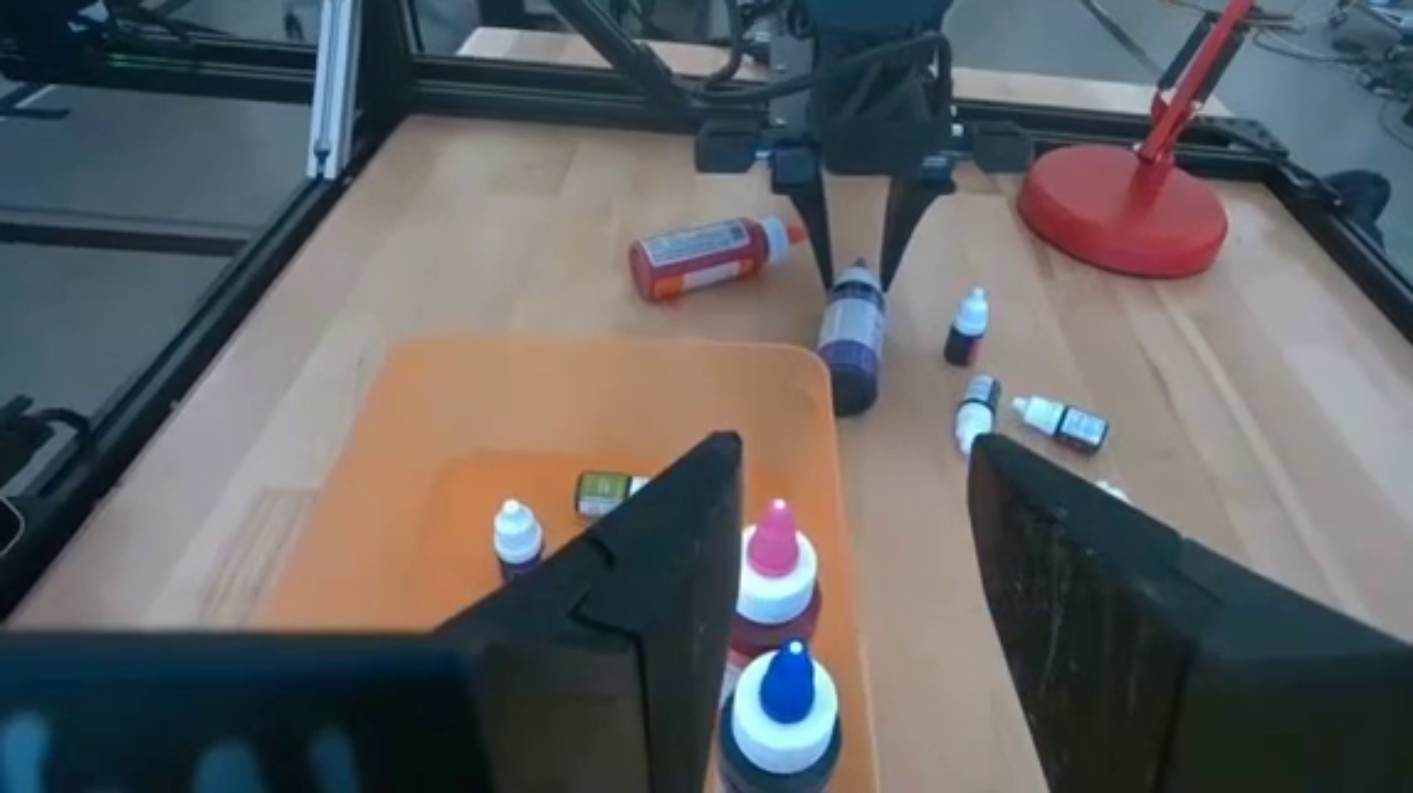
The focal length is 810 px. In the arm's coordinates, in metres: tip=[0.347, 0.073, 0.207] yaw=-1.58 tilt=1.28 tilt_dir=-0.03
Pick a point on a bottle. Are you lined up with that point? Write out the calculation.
Bottle: at (683, 260)
Going straight down, the gripper lands: below the picture
Gap right in the picture ≈ -0.064 m
Gap up in the picture ≈ 0.325 m
Picture right, in the arm's axes = (cos(yaw), sin(yaw)) = (cos(-1.58), sin(-1.58)) = (-0.009, -1.000)
Picture up, in the arm's axes = (-sin(yaw), cos(yaw)) = (1.000, -0.009)
Move = gap right · picture right + gap up · picture up = -0.064 · (-0.009, -1.000) + 0.325 · (1.000, -0.009) = (0.326, 0.061) m
Target = tip + move = (0.347, 0.073) + (0.326, 0.061) = (0.673, 0.134) m
Length of the move = √(0.326² + 0.061²) = 0.332 m
Lined up (within 0.02 m)? 0.332 ≥ 0.02, so no
